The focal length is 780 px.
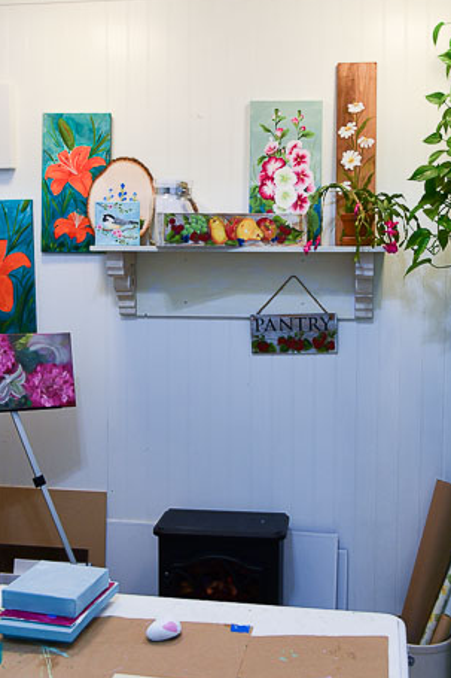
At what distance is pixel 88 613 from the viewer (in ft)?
5.79

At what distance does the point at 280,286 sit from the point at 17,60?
1422mm

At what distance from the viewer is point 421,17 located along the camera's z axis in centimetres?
287

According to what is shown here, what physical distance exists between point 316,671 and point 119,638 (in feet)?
1.41

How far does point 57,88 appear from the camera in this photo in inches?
124

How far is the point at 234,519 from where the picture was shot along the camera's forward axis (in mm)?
3044

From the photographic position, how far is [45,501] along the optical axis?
10.9 feet

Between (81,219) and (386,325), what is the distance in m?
1.29

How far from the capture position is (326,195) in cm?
296

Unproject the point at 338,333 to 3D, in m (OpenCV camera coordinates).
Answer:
(0.44, -0.02, 3.04)

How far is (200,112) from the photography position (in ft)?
10.0

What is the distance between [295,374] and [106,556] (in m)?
1.09

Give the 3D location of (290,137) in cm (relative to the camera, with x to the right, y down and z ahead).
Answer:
(25, -78, 297)

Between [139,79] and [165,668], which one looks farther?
[139,79]

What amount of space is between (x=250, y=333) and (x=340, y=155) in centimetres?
77

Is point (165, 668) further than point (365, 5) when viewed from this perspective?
No

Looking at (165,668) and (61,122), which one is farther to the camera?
(61,122)

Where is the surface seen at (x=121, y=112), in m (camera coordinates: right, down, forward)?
(-0.42, -0.91, 3.11)

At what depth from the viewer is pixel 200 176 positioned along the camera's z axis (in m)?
3.07

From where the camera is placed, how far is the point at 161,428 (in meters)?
3.20

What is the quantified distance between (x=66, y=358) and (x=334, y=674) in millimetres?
1708
